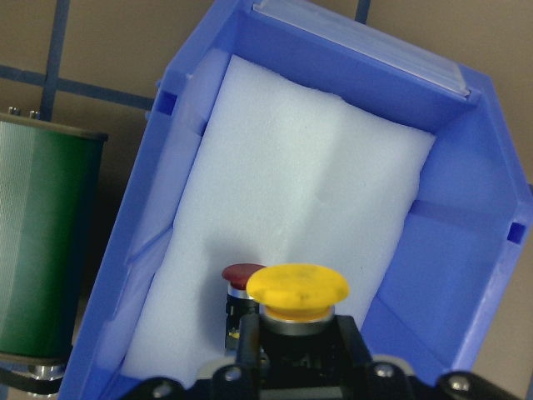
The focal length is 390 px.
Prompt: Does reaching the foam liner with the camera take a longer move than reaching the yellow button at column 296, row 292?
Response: yes

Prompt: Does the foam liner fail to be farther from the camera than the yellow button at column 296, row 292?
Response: no

